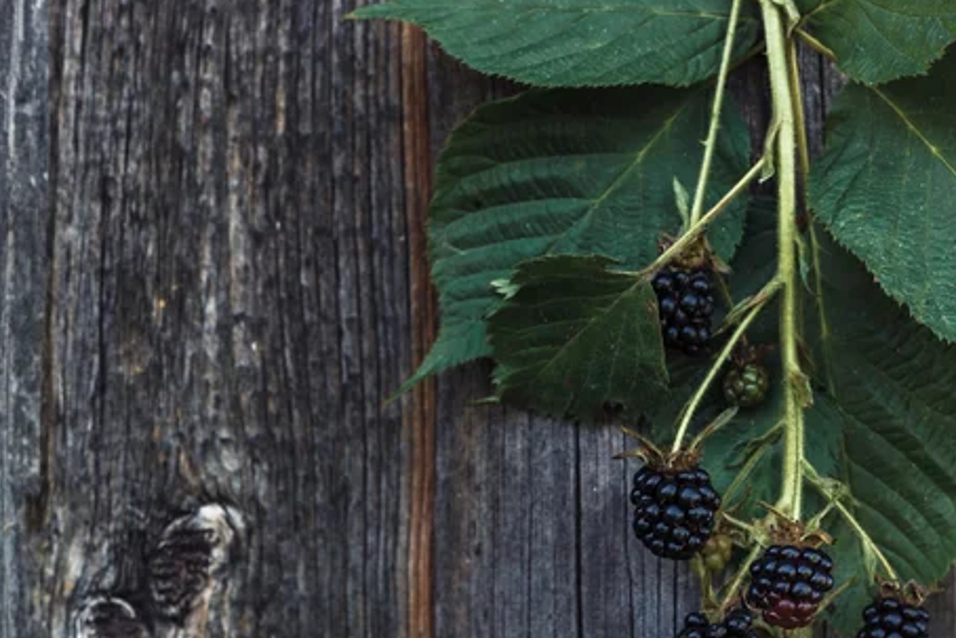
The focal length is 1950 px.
From where this photo was taken, how far away is the serrated green leaf at 877,426? Answer in a sentence. The distance from the camera to the serrated green leaf at 877,426 comes out to 18.2 inches.
